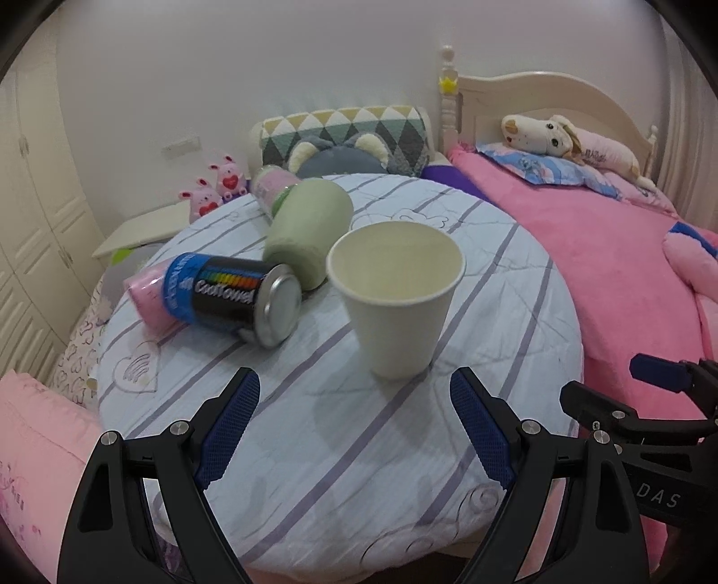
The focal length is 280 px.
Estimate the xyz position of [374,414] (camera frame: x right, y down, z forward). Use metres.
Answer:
(0.013, 0.074, 0.161)

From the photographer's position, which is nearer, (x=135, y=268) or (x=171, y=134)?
(x=135, y=268)

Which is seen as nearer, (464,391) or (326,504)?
(464,391)

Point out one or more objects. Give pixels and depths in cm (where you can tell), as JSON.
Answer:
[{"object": "CoolTowel can", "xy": [234, 297], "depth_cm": 17.6}, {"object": "pale green roll", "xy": [310, 234], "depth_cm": 22.6}, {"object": "pink bed", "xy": [606, 252]}, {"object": "cream paper cup", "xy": [395, 297]}, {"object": "pink roll", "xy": [148, 292], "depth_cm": 19.1}]

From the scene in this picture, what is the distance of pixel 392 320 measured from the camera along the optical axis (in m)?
0.126

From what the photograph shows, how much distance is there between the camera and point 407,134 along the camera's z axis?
3.022ft

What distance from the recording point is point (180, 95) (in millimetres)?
865

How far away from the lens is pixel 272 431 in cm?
15.5

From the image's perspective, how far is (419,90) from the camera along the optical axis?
0.928 metres

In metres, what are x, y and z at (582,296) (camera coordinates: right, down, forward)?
(0.465, 0.001, 0.418)

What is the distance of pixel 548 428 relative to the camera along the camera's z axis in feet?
0.431

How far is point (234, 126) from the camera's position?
1.022 metres

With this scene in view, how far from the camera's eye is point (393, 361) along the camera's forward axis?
161mm

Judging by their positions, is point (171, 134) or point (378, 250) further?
point (171, 134)

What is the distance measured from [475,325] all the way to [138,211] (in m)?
1.871

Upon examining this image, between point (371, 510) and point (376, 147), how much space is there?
98.5 centimetres

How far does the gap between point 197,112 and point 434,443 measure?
147.8 centimetres

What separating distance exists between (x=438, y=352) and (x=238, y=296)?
14.5 cm
